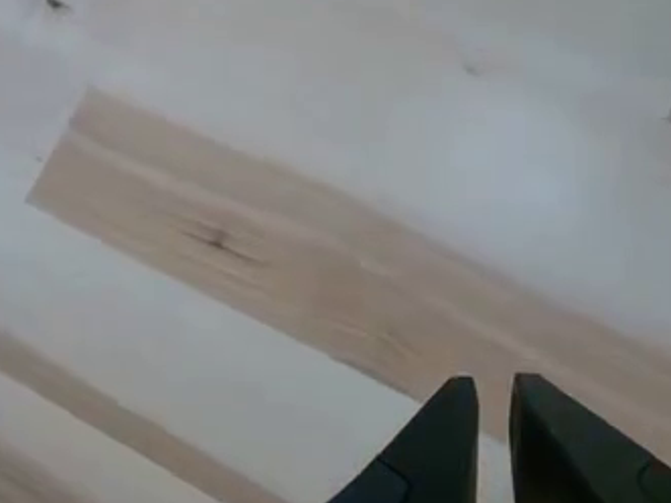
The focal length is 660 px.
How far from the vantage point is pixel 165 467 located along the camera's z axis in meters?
0.17

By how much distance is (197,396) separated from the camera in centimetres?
17.1

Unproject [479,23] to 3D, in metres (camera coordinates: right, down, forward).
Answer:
(0.038, -0.060, 0.176)

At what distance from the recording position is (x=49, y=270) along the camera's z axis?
0.622 ft

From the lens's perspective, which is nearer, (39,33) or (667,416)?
(667,416)

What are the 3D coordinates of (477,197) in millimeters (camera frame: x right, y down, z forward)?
(36, -13, 164)

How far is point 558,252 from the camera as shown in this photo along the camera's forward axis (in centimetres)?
15.6

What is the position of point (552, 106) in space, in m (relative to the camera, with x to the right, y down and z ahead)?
(0.055, -0.037, 0.165)

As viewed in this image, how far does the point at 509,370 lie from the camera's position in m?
0.15

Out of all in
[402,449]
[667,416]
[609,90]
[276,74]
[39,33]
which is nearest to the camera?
[402,449]

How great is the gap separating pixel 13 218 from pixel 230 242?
64 mm

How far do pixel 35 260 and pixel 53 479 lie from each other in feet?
0.19

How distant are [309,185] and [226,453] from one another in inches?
2.77

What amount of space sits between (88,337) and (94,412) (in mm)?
20

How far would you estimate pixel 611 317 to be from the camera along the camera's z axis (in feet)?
0.49

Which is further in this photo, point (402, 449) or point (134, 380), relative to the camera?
point (134, 380)

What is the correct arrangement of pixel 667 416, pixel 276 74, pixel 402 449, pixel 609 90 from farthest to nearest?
pixel 276 74 → pixel 609 90 → pixel 667 416 → pixel 402 449

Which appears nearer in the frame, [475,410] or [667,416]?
[475,410]

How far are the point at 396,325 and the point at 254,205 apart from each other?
0.05 meters

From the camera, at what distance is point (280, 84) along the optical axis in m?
0.18

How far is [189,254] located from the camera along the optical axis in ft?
0.59

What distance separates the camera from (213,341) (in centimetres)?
17.3

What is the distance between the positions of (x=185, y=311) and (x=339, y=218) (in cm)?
4.6
